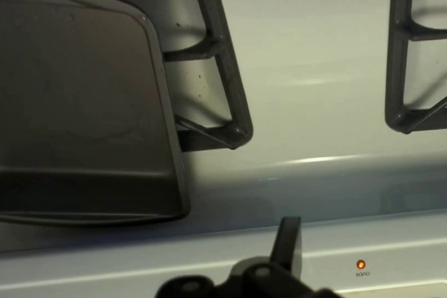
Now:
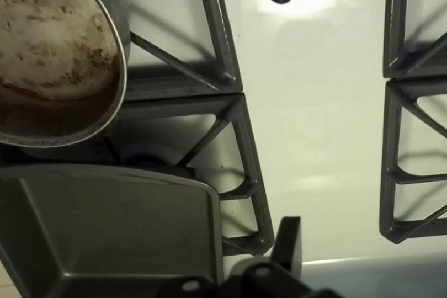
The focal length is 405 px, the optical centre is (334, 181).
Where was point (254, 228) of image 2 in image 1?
[227, 115]
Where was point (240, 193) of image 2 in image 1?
[199, 51]
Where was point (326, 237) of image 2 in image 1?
[318, 127]
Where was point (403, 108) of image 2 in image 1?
out of view
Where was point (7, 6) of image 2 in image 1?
out of view
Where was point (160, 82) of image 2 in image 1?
out of view
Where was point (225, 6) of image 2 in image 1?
out of view
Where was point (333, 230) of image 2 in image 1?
[326, 118]
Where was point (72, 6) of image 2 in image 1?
out of view
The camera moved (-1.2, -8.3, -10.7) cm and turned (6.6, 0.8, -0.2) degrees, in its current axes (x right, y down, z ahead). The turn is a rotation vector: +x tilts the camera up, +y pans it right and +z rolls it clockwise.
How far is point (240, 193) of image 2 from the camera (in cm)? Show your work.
In image 1: (199, 51)
Lens distortion: small
With the camera's turn undone = (199, 51) rotated by (-6.6, -0.8, 0.2) degrees = (197, 100)
Disparity in y = 100 - 193 = -93 px
Pixels from centre = 100 - 181 = -81 px
Depth = (focal length · move down - pixels from centre · move ahead) / disparity = (405 · (-8.3) - (-81) · (-10.7)) / (-93) = (-3361.5 - 866.7) / (-93) = -4228.2 / (-93) = 45.5 cm
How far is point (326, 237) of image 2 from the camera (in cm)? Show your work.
In image 1: (318, 127)
Lens distortion: small
With the camera's turn undone = (318, 127) rotated by (-6.6, -0.8, 0.2) degrees = (313, 174)
Disparity in y = 174 - 237 = -63 px
Pixels from centre = 174 - 181 = -7 px
Depth = (focal length · move down - pixels from centre · move ahead) / disparity = (405 · (-8.3) - (-7) · (-10.7)) / (-63) = (-3361.5 - 74.9) / (-63) = -3436.4 / (-63) = 54.5 cm
